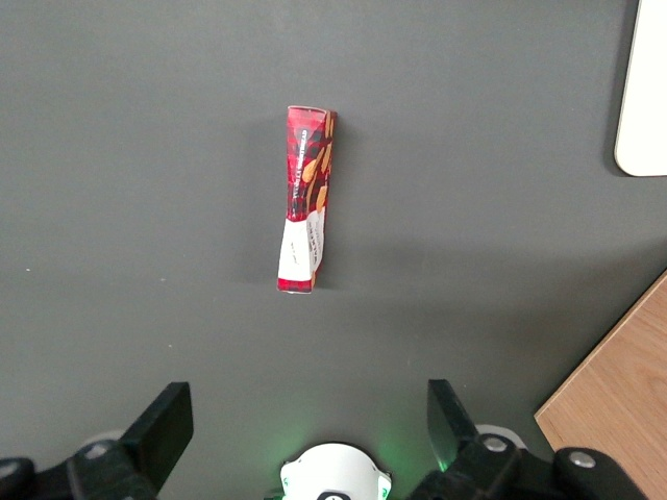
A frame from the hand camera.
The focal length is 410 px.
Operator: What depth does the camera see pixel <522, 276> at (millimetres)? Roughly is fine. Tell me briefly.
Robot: Somewhere near 562 millimeters.
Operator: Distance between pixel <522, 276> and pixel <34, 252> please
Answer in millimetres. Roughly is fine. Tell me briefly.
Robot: approx 712 millimeters
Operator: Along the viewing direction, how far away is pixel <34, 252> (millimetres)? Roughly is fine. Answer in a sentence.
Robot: The depth is 600 millimeters.
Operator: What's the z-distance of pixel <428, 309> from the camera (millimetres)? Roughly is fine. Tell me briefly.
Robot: Roughly 587 millimeters.
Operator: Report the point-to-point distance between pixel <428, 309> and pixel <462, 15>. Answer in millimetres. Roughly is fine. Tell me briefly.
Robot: Roughly 379 millimeters.
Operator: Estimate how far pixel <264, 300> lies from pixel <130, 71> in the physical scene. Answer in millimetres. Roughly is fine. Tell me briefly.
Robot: Roughly 351 millimeters.
